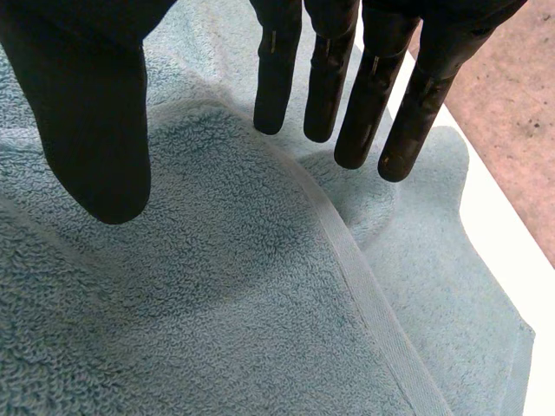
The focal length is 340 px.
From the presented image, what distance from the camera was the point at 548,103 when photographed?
0.44 m

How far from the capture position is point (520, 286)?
386mm

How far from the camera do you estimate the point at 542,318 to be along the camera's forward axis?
0.38 meters

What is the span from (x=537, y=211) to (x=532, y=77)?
0.18m

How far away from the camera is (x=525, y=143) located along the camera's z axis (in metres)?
0.46

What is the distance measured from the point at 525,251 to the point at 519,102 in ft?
0.66

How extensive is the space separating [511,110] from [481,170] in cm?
8.9

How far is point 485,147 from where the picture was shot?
0.50m

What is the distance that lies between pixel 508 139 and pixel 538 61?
0.333 ft

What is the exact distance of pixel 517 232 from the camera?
448 millimetres

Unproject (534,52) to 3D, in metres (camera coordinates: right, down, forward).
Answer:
(0.342, -0.201, 0.445)

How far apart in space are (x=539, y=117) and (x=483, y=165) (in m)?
0.09

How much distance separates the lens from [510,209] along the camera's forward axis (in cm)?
47.1

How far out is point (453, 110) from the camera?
20.56 inches

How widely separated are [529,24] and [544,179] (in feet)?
0.67

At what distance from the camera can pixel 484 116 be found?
49.4cm

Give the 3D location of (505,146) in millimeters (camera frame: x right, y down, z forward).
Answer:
(327, -84, 479)

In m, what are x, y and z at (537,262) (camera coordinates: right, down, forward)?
(0.339, 0.074, 0.436)
